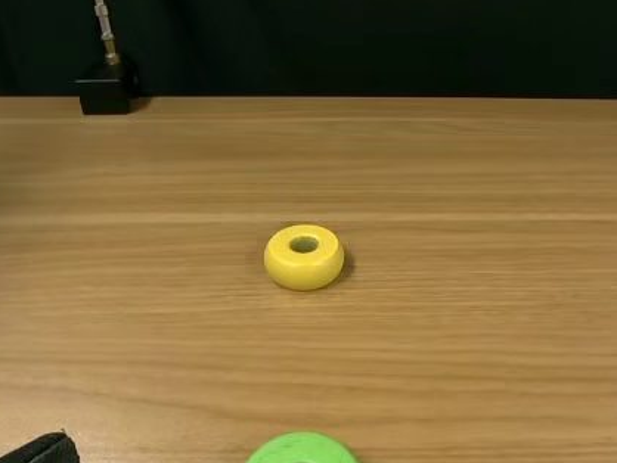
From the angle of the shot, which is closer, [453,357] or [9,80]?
[453,357]

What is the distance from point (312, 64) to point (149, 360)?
18.69 inches

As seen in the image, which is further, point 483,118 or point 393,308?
point 483,118

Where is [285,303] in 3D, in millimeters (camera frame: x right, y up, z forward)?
(-13, -43, 343)

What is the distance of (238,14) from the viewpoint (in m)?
0.672

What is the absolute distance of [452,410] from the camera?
271 mm

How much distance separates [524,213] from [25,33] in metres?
0.619

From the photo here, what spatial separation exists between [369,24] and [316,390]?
19.39 inches

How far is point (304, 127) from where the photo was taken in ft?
1.796

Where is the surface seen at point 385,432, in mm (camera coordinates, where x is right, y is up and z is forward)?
(36, -95, 263)

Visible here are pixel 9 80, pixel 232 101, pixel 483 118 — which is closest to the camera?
pixel 483 118

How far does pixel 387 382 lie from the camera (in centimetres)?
28.8

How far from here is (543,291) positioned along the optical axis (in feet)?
1.118

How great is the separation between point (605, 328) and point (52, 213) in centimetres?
38.3

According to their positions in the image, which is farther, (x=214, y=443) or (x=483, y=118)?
(x=483, y=118)

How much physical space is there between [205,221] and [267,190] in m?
0.059

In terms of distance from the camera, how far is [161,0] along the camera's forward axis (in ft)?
2.215

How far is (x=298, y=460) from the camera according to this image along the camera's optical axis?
231mm

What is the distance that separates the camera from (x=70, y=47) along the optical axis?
71.4 cm

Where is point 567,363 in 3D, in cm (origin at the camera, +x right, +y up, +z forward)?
(13.8, -7.0, 29.2)

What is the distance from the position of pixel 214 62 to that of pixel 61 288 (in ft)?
1.375

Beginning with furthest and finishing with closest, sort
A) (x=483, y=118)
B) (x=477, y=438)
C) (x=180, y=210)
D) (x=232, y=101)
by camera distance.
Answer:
1. (x=232, y=101)
2. (x=483, y=118)
3. (x=180, y=210)
4. (x=477, y=438)

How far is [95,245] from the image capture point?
1.311 feet
